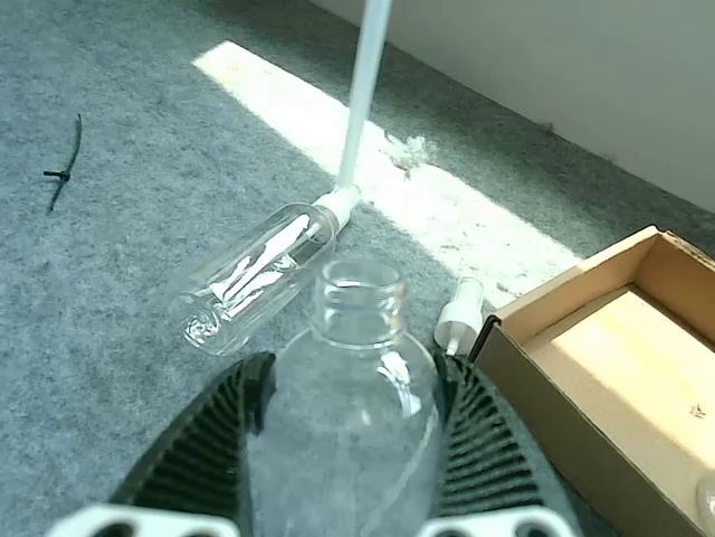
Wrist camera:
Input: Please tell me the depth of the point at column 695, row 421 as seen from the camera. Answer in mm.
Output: Depth: 253 mm.
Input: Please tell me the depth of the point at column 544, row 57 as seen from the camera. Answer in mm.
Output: Depth: 457 mm.
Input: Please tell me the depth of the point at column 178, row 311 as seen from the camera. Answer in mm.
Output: Depth: 251 mm.
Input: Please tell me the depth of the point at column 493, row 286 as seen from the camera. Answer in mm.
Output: Depth: 304 mm.
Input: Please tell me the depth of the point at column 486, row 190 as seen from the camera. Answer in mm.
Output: Depth: 381 mm.
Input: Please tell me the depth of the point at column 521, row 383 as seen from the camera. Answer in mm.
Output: Depth: 221 mm.
